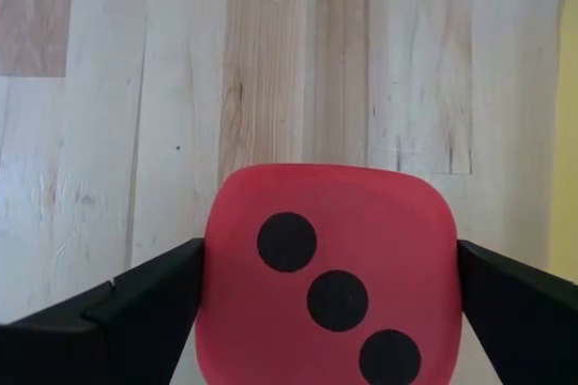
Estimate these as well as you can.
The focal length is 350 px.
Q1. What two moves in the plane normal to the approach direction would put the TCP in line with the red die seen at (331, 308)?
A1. 0.1 centimeters left and 1.0 centimeters down

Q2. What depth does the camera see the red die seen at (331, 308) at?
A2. ~10.0 centimeters

